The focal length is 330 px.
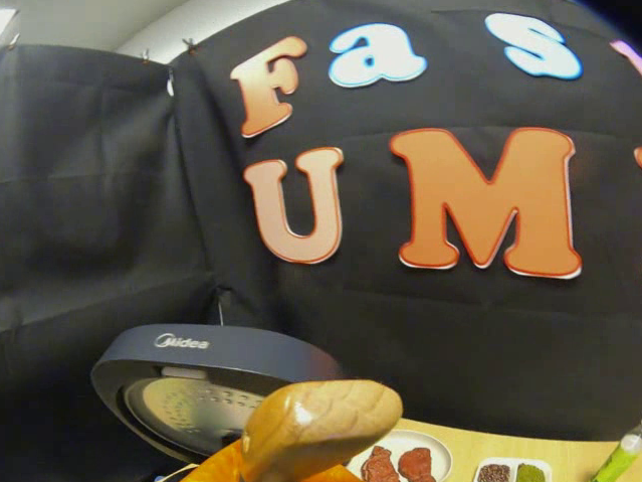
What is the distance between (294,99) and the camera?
0.73m

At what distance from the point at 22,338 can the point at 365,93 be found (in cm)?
106.1

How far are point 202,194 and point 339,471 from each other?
97.8 cm

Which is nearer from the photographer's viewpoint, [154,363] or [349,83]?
[154,363]

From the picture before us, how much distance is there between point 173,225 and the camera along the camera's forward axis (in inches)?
38.37

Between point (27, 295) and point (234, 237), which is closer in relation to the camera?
point (27, 295)

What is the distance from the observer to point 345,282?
73.3 centimetres

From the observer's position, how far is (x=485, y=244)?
55.9 centimetres

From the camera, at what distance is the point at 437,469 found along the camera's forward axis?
40.6 centimetres

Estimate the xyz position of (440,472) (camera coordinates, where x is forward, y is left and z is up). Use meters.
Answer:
(0.394, -0.237, -0.430)

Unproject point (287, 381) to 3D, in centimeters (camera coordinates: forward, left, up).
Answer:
(16.1, 1.6, -8.7)

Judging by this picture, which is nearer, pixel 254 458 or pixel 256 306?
pixel 254 458

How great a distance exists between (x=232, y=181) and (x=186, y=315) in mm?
520

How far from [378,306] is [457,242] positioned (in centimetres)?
24.0

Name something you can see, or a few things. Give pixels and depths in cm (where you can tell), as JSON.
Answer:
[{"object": "green bottle", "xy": [614, 464]}, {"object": "open lid", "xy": [213, 377], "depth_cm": 16.1}, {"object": "small divided dish", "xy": [511, 481]}]

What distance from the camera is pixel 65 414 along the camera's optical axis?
0.53 m

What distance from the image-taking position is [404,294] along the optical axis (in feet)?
2.16

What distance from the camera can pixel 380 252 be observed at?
678 mm
